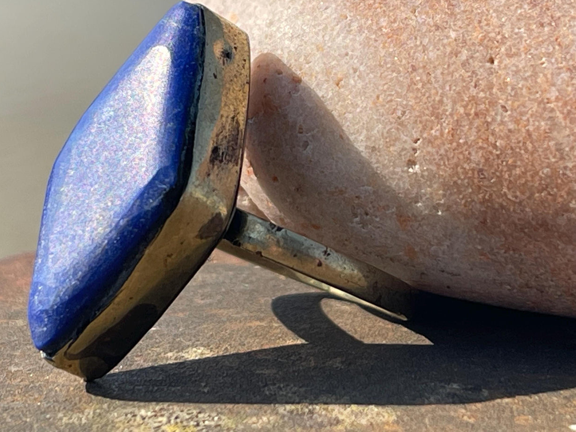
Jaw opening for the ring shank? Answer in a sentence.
It measures about 4mm.

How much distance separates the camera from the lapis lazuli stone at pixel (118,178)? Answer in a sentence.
The depth is 87mm.

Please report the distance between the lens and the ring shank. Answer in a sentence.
It's roughly 93mm from the lens.

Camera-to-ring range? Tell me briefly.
About 83mm.

